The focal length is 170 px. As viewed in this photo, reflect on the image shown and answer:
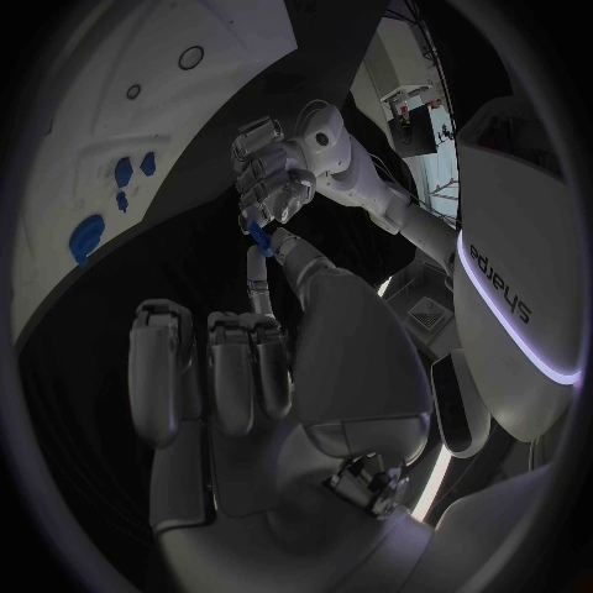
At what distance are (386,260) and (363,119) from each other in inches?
38.80

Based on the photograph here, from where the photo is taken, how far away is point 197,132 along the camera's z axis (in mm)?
178

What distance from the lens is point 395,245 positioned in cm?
133.6

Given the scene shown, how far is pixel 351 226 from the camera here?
1.211 meters

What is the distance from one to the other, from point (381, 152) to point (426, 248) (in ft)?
3.582

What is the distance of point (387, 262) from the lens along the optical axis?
1378 mm

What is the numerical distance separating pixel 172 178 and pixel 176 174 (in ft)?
0.033

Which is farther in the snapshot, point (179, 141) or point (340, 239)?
point (340, 239)

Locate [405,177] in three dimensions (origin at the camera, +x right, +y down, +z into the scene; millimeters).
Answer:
(982, -827, 1106)

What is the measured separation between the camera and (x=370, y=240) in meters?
1.290

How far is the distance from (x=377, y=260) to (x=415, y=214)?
1077 mm

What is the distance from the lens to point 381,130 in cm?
97.6

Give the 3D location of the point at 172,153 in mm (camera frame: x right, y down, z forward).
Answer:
(-184, -174, 178)

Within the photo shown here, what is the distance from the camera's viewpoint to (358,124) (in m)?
0.941

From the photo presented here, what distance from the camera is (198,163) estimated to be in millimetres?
274

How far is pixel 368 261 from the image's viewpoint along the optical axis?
52.79 inches

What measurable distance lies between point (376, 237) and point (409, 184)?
0.525 metres

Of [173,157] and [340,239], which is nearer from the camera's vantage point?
[173,157]

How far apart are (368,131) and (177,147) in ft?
4.546

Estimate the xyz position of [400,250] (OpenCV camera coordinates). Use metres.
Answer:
(1.026, -0.349, 1.360)

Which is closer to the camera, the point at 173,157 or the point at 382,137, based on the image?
the point at 173,157
